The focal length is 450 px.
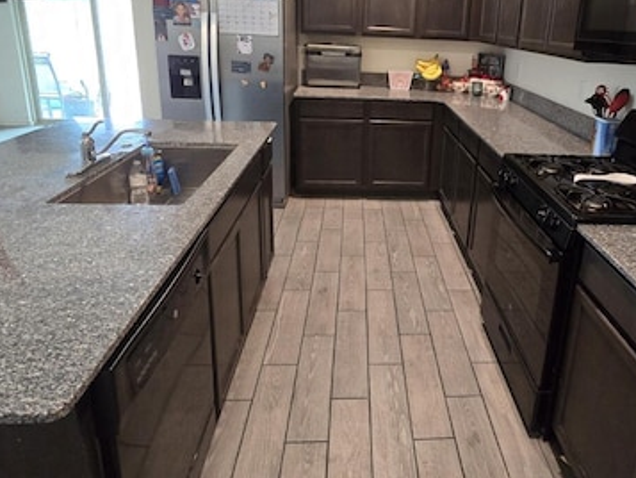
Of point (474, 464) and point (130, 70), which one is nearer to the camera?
point (474, 464)

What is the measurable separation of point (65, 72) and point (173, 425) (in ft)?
21.2

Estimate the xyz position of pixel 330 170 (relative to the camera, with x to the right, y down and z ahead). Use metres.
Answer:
(0.13, -0.59, 3.76)

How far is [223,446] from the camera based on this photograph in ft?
6.03

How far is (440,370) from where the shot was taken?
2070mm

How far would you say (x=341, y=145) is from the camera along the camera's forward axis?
366 cm

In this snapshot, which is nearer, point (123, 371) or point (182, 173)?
point (123, 371)

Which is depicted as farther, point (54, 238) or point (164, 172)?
point (164, 172)

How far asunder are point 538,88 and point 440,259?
4.87ft

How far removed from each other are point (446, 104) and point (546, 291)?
2195mm

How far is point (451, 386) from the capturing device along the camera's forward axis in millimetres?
1986

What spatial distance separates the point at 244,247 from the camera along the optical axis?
81.9 inches

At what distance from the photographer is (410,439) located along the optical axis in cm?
178

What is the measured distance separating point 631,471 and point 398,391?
964mm

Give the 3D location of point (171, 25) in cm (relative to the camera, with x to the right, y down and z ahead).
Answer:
(-102, -155, 327)

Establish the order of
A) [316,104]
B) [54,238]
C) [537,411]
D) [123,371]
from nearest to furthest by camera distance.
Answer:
[123,371] → [54,238] → [537,411] → [316,104]

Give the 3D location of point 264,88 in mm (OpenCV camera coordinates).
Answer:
(-375, -1143, 3362)

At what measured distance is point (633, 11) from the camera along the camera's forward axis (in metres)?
1.35

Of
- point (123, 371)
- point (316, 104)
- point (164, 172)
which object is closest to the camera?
point (123, 371)

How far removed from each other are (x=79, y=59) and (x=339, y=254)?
522 cm

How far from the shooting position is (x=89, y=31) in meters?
6.08

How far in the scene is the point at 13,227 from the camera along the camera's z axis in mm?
1388

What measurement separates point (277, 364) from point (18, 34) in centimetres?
615
